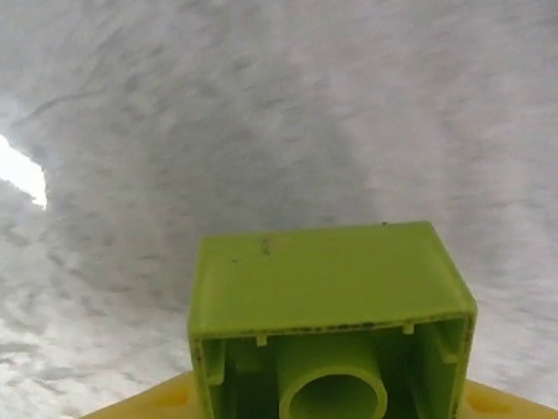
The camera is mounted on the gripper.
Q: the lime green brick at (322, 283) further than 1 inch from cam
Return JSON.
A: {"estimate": true}
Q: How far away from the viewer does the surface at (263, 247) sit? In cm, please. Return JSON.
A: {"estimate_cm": 7.8}
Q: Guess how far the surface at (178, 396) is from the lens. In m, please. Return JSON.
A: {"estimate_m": 0.084}
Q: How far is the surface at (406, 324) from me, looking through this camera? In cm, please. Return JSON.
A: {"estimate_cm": 6.3}
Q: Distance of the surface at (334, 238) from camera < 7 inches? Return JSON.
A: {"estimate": true}
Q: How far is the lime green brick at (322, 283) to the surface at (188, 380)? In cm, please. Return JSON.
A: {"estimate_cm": 3.2}
